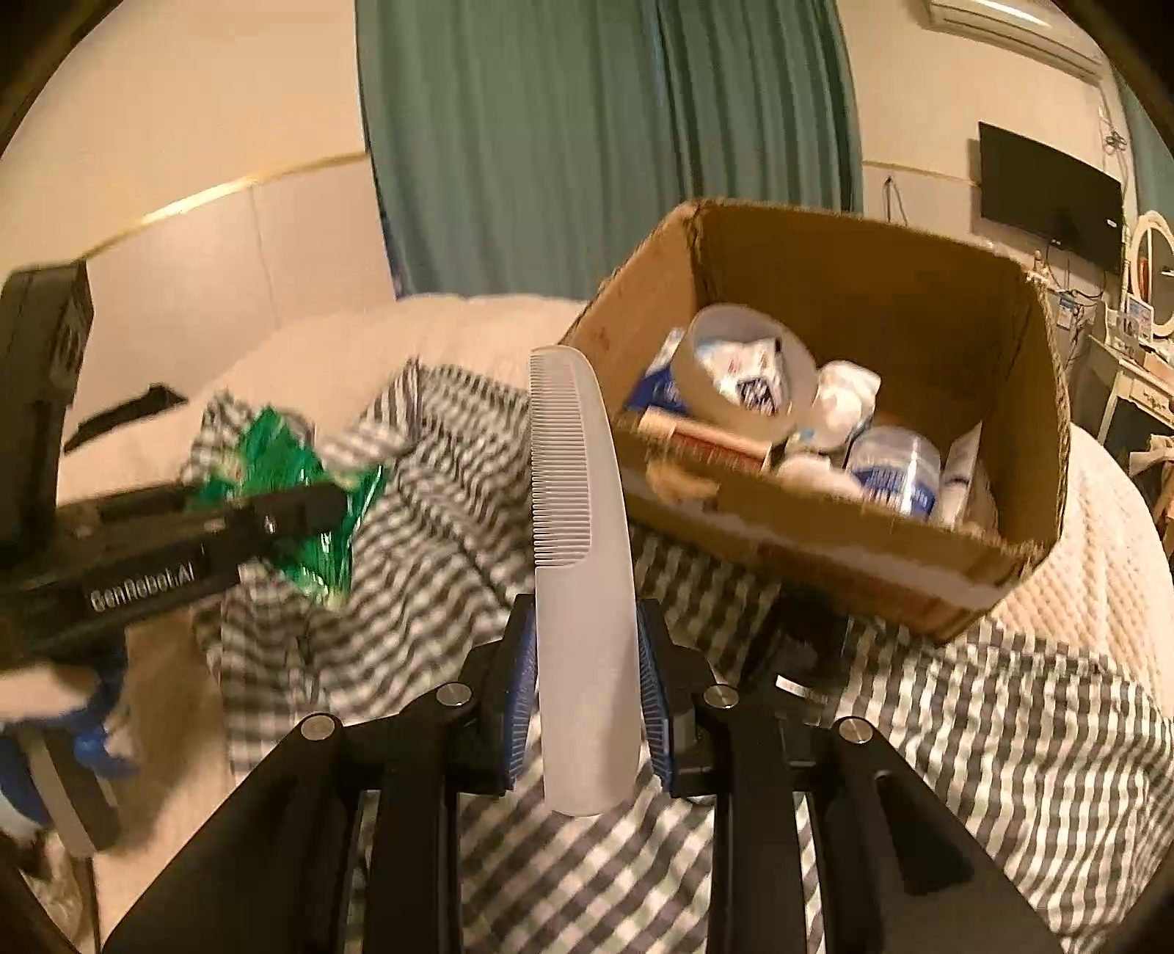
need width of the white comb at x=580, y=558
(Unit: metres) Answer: 0.026
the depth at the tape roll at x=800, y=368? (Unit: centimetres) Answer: 24.4
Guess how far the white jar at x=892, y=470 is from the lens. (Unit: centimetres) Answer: 20.9
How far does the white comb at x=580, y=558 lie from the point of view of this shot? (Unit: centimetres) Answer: 12.0
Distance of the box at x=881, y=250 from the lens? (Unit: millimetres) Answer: 238
